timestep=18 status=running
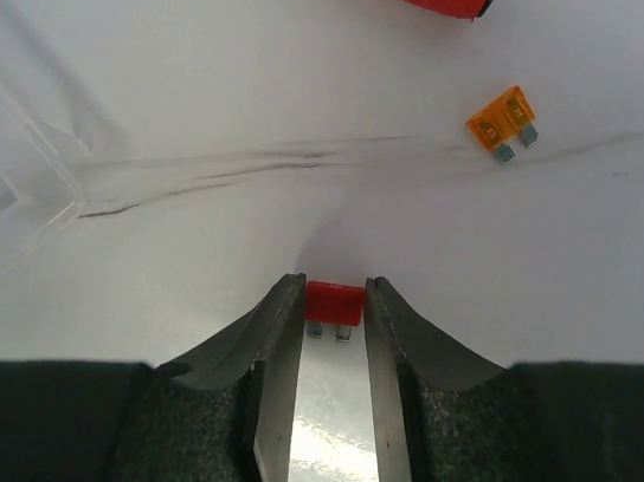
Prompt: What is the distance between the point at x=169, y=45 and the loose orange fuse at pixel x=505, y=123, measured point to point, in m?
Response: Approximately 0.106 meters.

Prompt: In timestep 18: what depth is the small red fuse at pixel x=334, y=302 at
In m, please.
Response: It's roughly 0.149 meters from the lens.

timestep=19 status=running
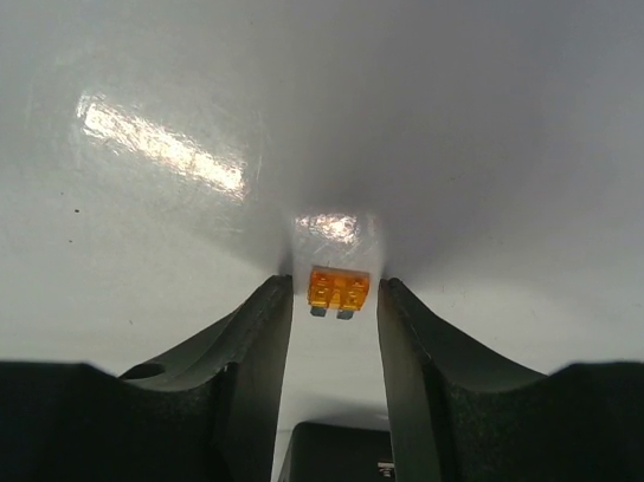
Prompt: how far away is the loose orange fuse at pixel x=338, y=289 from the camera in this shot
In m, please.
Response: It's 0.150 meters away.

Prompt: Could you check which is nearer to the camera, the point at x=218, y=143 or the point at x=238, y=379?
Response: Going with the point at x=238, y=379.

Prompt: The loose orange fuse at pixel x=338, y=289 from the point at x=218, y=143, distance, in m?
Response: It's about 0.059 meters.

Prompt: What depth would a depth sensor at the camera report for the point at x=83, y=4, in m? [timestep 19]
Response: 0.104 meters or so.

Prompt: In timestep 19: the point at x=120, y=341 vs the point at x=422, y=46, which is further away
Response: My answer is the point at x=120, y=341.

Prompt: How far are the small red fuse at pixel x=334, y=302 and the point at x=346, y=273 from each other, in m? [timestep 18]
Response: About 0.010 meters apart.

